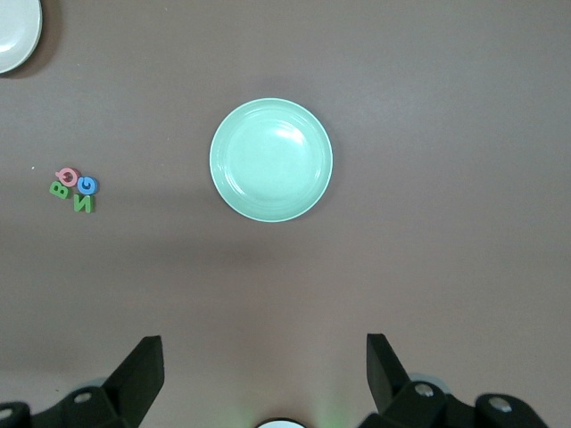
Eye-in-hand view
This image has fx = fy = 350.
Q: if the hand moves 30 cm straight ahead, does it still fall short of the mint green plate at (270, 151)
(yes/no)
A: Yes.
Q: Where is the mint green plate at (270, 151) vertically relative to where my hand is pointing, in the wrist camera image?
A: Up 11.8 cm.
